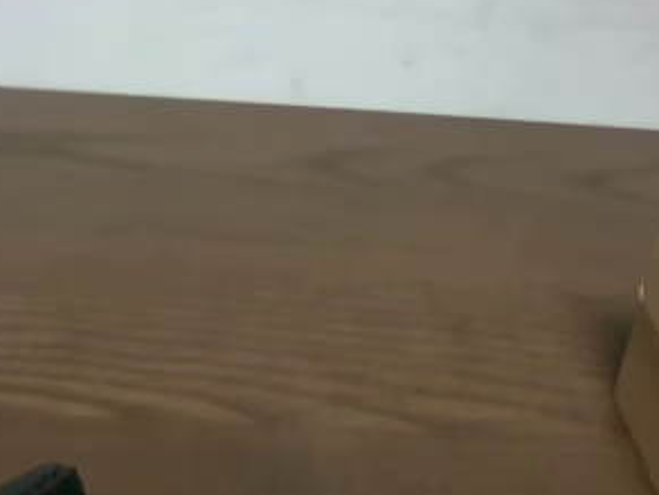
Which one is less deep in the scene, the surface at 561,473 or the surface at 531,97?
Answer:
surface at 561,473
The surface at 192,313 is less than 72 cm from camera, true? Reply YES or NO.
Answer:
YES
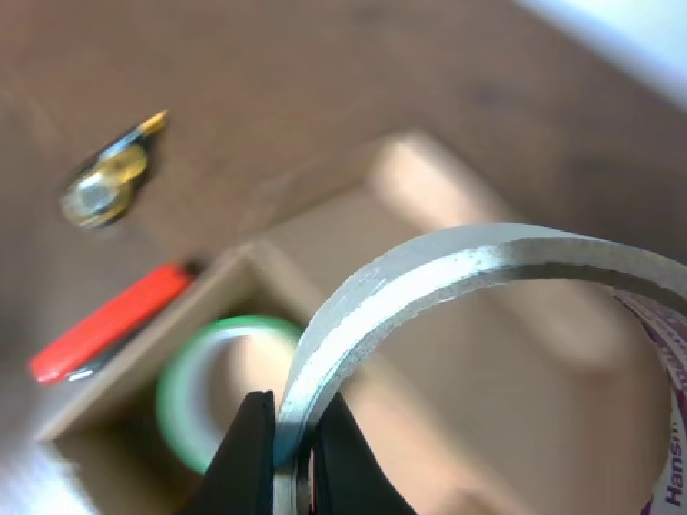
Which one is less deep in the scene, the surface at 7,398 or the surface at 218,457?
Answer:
surface at 218,457
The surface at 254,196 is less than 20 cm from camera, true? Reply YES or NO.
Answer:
NO
